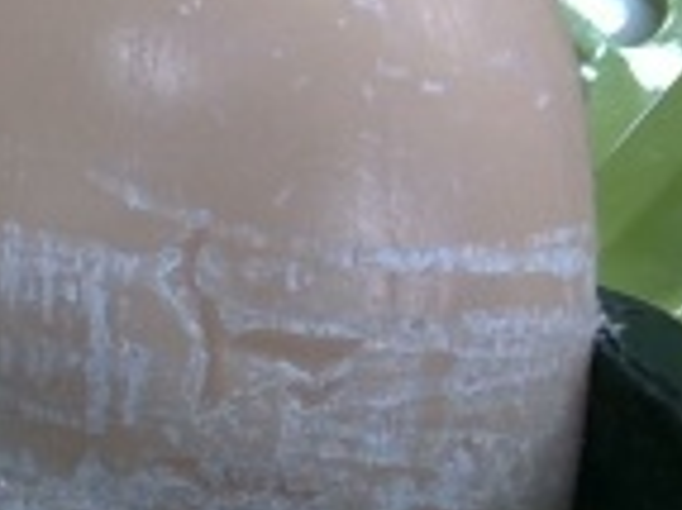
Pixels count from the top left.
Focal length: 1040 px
What's the camera depth reading for the spot at pixel (302, 150)?
The depth is 0.06 m.

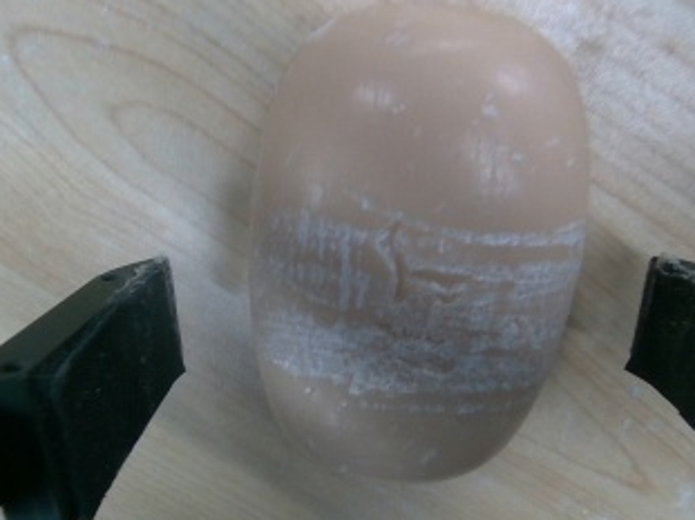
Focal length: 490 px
What's the camera depth reading for the tan oval soap bar at (421, 195)?
The depth is 0.06 m.

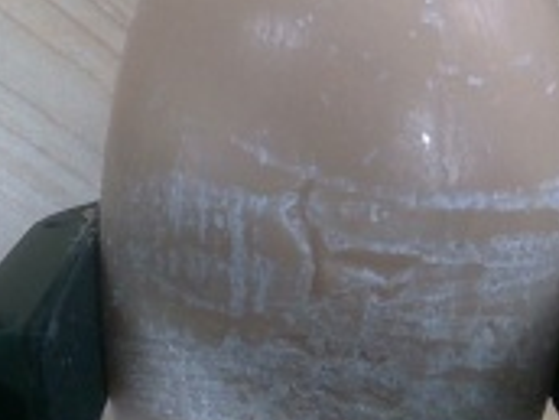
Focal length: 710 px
What's the camera depth reading for the spot at pixel (502, 291)?
The depth is 0.07 m.

